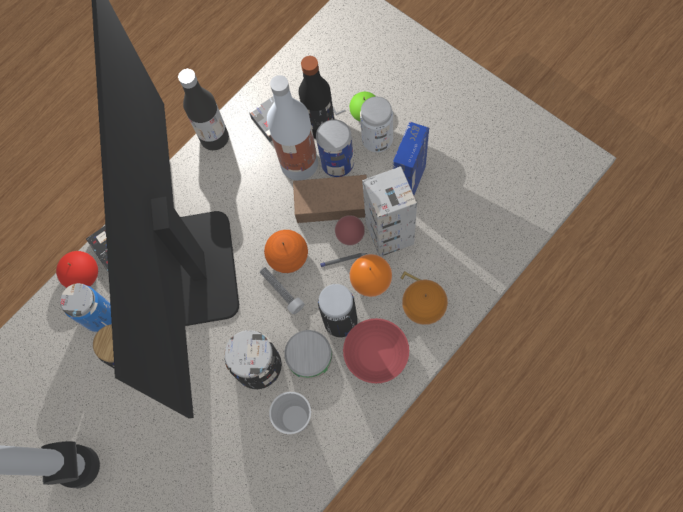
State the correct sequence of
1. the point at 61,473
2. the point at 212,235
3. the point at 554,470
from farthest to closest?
the point at 554,470 > the point at 212,235 > the point at 61,473

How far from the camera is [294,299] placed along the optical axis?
4.783 ft

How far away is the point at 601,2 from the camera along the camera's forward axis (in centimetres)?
250.3

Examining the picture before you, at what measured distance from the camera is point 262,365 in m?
1.338

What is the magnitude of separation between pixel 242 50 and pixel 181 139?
1.174 ft

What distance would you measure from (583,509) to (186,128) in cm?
157.4

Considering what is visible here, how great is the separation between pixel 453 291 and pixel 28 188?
1.519 meters

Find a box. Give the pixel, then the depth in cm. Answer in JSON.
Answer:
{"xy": [390, 210], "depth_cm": 131.7}

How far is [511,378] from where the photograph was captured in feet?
6.994

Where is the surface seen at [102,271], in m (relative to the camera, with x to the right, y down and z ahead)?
(-0.463, 0.030, 1.531)

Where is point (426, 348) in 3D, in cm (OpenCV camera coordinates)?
(15.5, 16.9, 144.3)

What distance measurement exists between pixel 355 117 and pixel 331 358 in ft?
1.601

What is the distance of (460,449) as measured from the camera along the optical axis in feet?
6.821

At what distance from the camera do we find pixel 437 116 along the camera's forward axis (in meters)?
1.597

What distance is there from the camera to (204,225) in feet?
5.051

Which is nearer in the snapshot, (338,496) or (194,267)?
(194,267)

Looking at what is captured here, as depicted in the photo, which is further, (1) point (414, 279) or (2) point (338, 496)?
(2) point (338, 496)

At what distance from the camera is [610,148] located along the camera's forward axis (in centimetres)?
233.6
